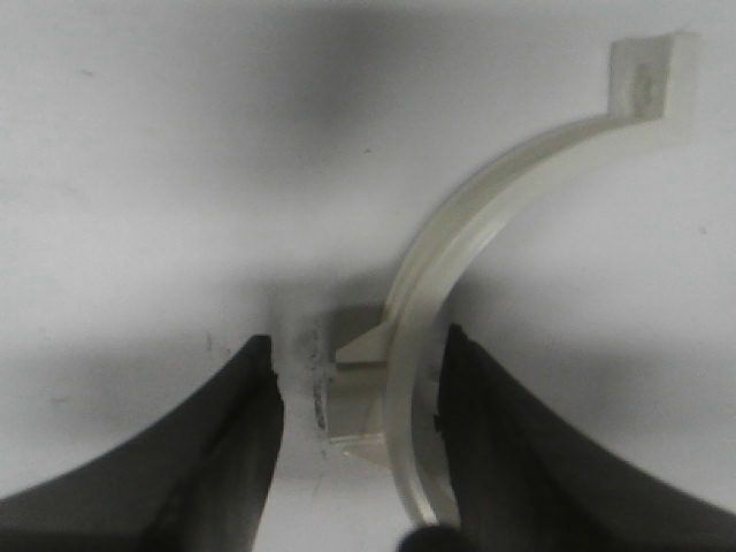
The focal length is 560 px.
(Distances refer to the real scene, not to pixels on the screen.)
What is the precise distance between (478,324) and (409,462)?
0.036 meters

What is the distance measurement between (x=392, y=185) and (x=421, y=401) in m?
0.052

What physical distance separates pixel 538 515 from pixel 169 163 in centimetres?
9.5

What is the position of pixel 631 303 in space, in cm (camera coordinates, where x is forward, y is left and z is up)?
(14.0, -6.5, -1.3)

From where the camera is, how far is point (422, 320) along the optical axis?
0.387ft

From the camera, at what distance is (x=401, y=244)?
0.426 feet

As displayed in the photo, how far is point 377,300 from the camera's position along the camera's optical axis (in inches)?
5.22

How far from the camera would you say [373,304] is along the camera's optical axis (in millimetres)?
133

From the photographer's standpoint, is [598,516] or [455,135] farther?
[455,135]

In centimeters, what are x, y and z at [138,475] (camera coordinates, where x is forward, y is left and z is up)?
(6.9, 2.8, -2.7)

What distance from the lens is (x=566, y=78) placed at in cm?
12.5

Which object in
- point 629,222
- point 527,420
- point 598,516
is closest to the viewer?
point 598,516

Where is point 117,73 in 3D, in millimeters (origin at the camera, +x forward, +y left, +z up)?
(115, 51, 36)

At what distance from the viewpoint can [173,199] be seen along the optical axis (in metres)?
0.122

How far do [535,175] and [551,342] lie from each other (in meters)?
0.048

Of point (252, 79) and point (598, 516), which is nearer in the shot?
point (598, 516)

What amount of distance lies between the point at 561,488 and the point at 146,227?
0.315 ft

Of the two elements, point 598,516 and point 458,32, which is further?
point 458,32

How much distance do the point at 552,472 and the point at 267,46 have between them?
3.72 inches

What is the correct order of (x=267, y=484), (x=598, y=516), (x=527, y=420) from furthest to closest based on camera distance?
(x=267, y=484)
(x=527, y=420)
(x=598, y=516)

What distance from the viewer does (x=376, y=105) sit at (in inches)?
4.81

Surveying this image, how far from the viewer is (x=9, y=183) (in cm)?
11.8

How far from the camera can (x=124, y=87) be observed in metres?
0.116
